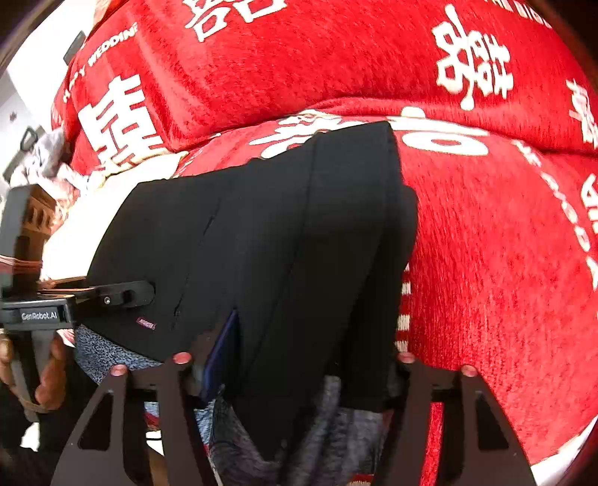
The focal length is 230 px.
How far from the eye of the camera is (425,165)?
19.5 cm

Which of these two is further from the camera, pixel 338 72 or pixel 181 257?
pixel 338 72

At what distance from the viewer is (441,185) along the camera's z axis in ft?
0.569

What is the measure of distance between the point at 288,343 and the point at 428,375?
61 mm

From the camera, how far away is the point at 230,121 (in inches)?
16.19

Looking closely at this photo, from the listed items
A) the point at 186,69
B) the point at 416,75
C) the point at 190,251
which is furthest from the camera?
the point at 186,69

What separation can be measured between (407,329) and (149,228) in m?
0.216

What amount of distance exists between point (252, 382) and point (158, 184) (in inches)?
8.78

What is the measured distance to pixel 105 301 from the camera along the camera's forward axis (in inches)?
4.59

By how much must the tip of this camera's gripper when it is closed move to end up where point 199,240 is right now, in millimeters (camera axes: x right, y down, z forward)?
(-70, -47, 28)

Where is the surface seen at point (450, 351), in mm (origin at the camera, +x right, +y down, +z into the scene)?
(91, 57, 103)

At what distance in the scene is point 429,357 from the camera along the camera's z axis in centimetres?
10.7

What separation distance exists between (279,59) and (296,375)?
0.424 meters

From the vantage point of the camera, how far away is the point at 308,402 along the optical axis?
8.5cm

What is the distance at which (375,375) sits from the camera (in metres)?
0.080

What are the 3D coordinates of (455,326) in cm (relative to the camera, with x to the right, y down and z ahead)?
(9.7, 4.4, 11.0)

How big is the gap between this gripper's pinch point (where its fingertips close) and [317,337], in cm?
3.6

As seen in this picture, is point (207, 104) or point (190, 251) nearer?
point (190, 251)

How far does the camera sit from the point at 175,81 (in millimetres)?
340

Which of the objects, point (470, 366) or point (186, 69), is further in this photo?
point (186, 69)

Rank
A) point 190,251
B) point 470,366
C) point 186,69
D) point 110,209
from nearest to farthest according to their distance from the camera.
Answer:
point 470,366 < point 190,251 < point 186,69 < point 110,209

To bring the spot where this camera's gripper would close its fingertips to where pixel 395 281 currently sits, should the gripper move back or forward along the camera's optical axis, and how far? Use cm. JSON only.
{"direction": "back", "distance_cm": 3.2}

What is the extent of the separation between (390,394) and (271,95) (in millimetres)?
443

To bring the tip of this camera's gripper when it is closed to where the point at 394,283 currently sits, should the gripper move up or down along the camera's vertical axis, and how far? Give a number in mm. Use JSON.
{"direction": "up", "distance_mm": 24}

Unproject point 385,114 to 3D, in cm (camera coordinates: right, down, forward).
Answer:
(14.0, -21.5, 28.9)

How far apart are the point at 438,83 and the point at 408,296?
365 mm

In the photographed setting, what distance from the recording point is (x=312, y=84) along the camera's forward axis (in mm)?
311
